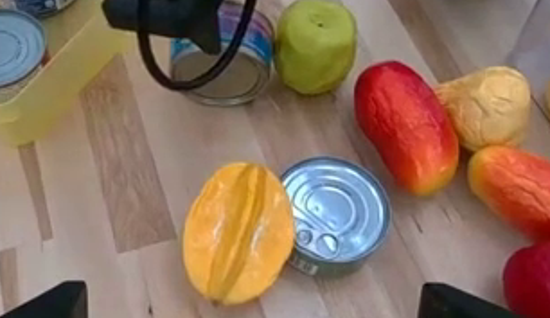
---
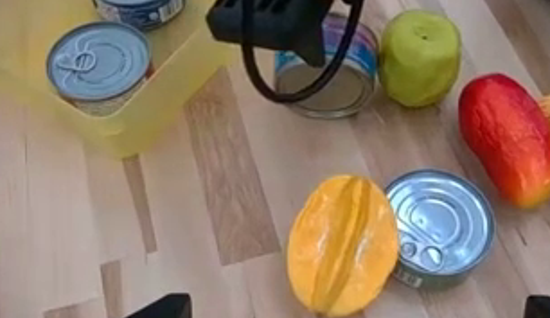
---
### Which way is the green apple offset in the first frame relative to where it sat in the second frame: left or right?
left

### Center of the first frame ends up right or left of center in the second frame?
right

